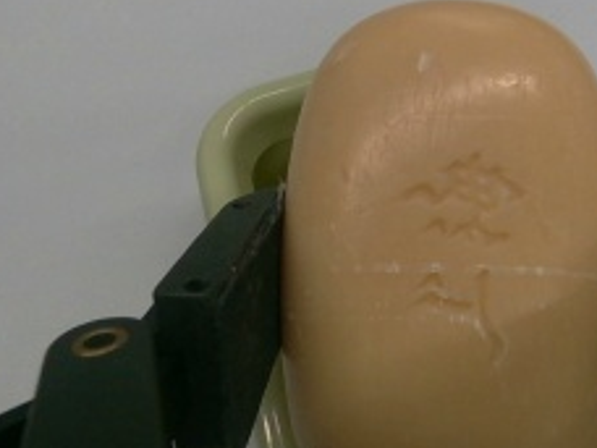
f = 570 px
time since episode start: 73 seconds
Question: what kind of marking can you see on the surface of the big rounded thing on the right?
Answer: it has shallow, worn wavy marks pressed into it, plus a thin pale line running across.

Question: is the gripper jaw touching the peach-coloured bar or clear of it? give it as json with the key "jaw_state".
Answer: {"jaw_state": "touching"}

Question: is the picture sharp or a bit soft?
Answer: a bit soft and grainy

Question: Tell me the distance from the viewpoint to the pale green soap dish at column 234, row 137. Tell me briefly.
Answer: 13.6 cm from the camera.

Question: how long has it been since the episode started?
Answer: it's been 73 seconds since the episode started.

